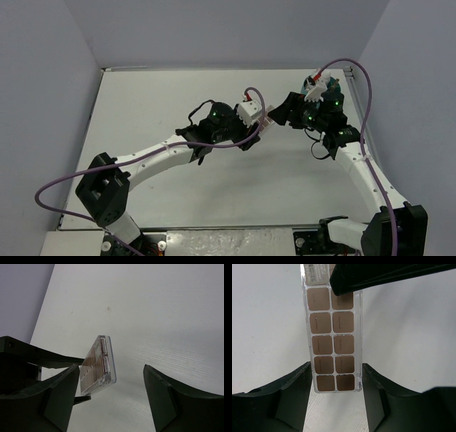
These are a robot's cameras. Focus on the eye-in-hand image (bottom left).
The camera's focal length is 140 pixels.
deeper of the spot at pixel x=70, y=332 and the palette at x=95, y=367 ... spot at pixel x=70, y=332
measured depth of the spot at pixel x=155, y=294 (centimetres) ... 37.2
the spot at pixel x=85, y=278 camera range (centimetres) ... 56.7
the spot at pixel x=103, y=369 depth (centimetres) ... 13.7
